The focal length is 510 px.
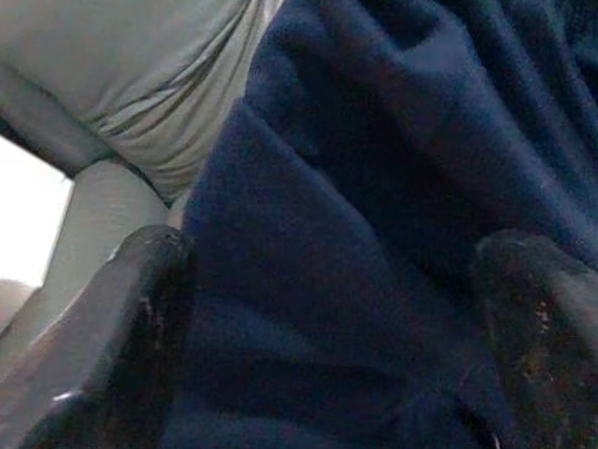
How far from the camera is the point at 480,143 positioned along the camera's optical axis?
0.100 meters

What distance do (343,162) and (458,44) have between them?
0.113ft

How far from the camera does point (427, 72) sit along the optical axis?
0.100 m

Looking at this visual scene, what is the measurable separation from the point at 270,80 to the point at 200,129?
2.855 feet

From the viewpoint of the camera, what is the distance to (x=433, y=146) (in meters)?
0.105

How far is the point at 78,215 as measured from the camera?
3.156ft

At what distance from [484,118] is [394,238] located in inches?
1.32

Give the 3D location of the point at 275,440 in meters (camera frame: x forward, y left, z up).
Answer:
(0.131, 0.006, -0.056)

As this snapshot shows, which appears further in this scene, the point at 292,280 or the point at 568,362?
the point at 292,280

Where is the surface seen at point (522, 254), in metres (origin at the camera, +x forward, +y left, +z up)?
(0.085, -0.038, -0.005)

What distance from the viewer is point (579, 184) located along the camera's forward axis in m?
0.112

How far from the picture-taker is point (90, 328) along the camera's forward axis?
6.4cm

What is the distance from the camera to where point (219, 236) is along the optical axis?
4.68 inches

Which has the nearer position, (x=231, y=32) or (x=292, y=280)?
(x=292, y=280)

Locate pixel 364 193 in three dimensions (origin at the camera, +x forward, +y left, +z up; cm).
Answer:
(11.6, -1.5, 0.7)

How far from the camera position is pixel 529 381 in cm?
7.9

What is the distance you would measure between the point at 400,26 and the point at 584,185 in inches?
2.14

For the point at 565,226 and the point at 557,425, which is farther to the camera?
the point at 565,226

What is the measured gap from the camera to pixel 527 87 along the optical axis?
109 millimetres

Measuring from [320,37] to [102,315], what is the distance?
7.2 centimetres

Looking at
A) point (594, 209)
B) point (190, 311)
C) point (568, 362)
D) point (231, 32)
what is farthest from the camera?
point (231, 32)

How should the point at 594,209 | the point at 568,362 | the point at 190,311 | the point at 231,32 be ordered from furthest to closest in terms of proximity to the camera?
the point at 231,32 → the point at 594,209 → the point at 190,311 → the point at 568,362

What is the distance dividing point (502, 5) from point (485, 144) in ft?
0.119
